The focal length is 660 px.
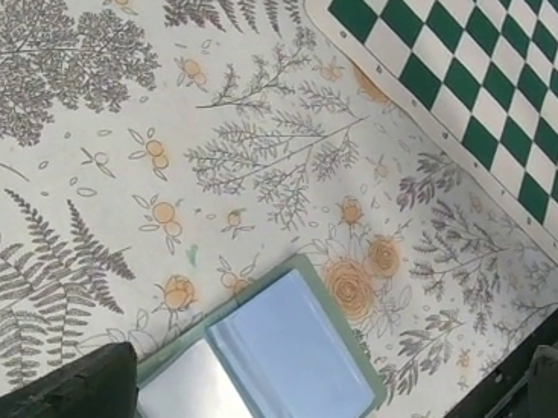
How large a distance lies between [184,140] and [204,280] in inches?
3.20

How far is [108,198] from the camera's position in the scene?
34.4 centimetres

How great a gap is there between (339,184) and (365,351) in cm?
11.1

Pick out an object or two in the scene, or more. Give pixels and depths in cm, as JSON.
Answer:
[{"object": "holder", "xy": [335, 370], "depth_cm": 37.3}]

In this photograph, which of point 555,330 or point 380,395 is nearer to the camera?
point 380,395

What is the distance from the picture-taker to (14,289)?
30.4 cm

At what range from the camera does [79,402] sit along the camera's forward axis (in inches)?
4.53

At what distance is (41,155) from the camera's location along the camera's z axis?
33.2cm

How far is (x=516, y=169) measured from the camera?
0.556m

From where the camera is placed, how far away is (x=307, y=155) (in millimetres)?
428

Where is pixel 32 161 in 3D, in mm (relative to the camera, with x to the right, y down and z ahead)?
(-117, -22, 329)

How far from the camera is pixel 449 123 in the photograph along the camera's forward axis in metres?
0.521

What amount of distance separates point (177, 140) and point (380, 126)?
16.6 centimetres

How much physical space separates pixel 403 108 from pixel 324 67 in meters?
0.072

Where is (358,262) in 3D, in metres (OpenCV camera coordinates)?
(0.052, 0.035, 0.423)

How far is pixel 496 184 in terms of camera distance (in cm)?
53.2

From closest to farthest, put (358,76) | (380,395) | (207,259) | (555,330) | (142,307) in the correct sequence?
(142,307), (207,259), (380,395), (358,76), (555,330)

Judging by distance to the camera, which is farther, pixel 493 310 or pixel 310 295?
pixel 493 310
